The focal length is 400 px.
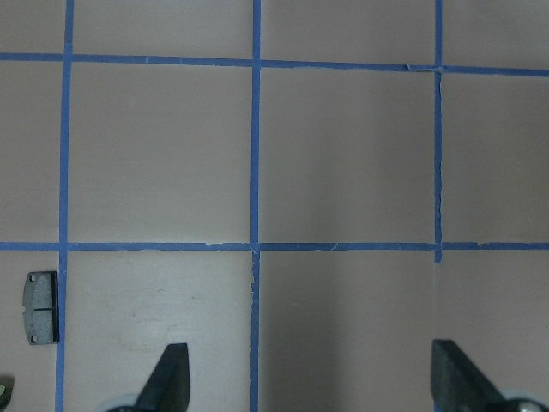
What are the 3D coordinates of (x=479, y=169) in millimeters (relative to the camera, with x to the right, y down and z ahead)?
(272, -51, 535)

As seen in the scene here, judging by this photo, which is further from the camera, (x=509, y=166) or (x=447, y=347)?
(x=509, y=166)

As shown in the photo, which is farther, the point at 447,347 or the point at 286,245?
the point at 286,245

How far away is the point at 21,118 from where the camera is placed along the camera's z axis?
498mm

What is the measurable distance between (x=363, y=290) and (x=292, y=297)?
0.09 metres

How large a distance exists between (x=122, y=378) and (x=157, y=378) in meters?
0.44

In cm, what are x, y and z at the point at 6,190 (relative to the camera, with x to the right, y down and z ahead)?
(-33.7, -2.2, 49.4)

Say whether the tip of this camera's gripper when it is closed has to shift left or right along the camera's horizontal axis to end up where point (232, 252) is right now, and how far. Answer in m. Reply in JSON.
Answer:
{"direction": "left", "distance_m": 0.069}

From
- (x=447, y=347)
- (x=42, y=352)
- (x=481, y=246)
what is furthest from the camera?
(x=481, y=246)

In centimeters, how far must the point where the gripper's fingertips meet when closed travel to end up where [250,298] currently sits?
35.8

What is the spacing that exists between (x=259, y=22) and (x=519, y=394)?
23.75 inches

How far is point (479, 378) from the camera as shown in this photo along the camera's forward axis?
11.7 centimetres

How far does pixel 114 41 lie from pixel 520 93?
1.787 feet

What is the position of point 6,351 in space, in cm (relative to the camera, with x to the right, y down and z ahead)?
(-33.3, 17.8, 48.8)

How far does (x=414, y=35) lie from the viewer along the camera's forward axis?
535mm

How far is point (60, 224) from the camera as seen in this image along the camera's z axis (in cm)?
49.7

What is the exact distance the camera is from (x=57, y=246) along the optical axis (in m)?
0.50

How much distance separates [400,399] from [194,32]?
1.798 ft

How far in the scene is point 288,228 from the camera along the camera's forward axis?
0.52 meters

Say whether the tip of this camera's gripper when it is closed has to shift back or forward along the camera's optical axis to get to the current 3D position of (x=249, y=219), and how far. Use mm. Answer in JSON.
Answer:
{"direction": "forward", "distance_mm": 353}

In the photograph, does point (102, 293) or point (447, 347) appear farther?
point (102, 293)

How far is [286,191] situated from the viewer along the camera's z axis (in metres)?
0.52

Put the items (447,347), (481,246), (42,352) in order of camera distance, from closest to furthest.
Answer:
(447,347)
(42,352)
(481,246)

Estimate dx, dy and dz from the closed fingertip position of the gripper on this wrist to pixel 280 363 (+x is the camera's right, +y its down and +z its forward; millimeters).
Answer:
(-7, 142, 350)

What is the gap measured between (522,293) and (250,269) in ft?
1.21

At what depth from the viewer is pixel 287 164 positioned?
519mm

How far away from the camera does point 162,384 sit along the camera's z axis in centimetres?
11.7
